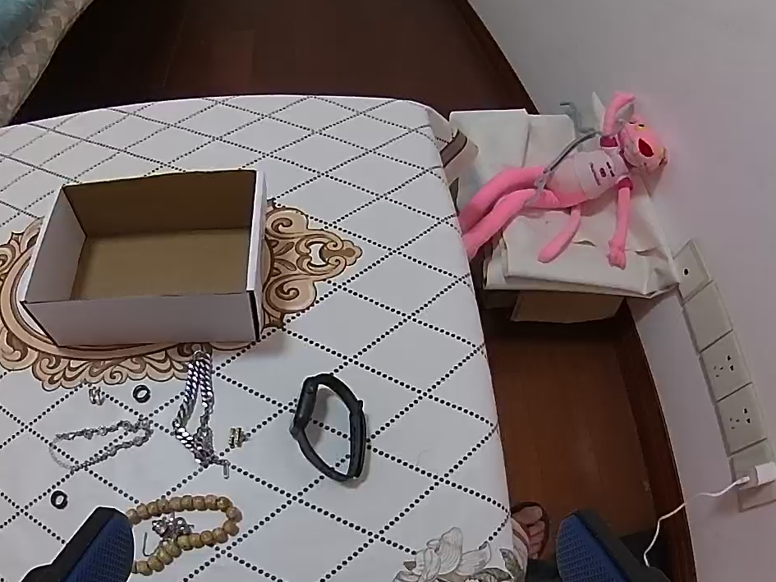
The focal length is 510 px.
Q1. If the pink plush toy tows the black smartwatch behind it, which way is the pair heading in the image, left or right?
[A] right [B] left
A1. [A]

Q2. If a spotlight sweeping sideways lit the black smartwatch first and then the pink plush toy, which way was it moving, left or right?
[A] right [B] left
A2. [A]

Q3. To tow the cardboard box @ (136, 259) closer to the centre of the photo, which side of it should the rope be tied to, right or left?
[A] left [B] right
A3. [B]

